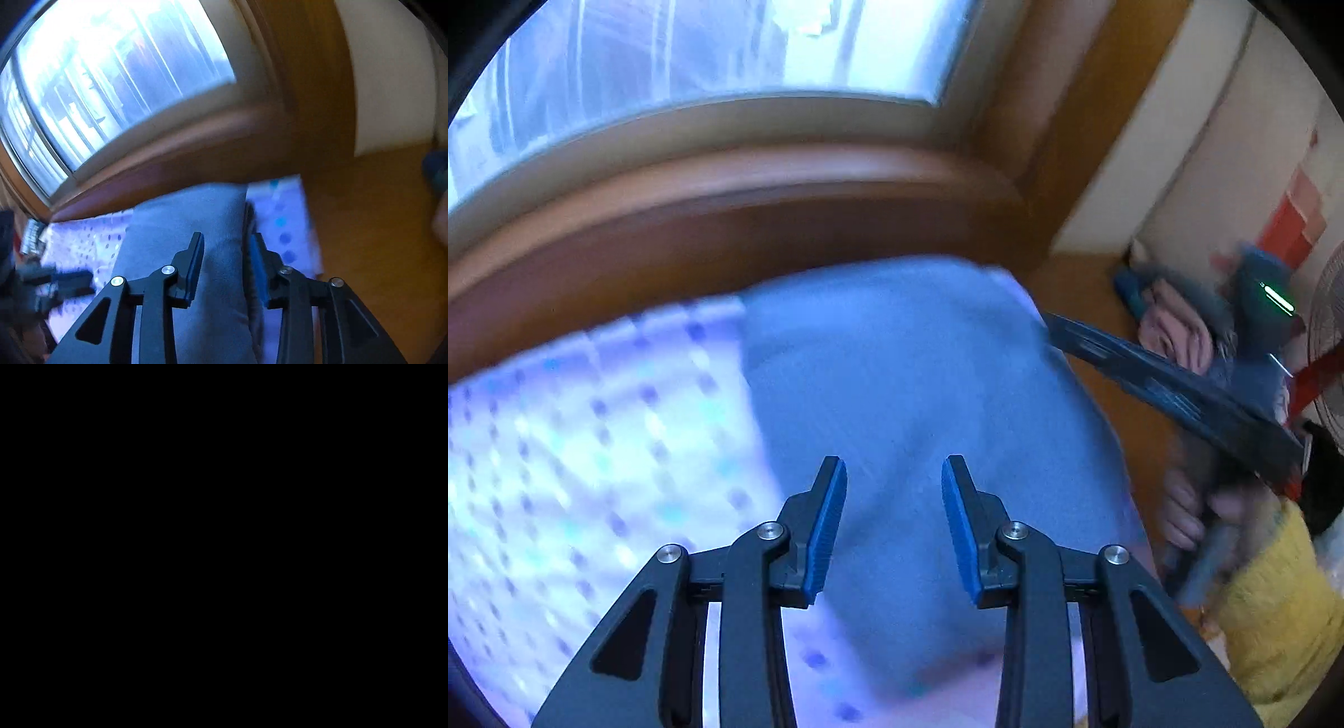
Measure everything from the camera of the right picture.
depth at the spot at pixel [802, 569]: 6.6cm
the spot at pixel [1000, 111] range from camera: 25.9cm
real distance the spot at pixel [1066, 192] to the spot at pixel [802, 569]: 37.2cm
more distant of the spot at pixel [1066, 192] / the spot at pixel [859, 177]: The spot at pixel [1066, 192]
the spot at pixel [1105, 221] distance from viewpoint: 39.8cm
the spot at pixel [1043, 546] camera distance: 6.9cm
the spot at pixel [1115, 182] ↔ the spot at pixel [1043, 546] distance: 46.3cm
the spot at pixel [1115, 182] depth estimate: 32.5cm
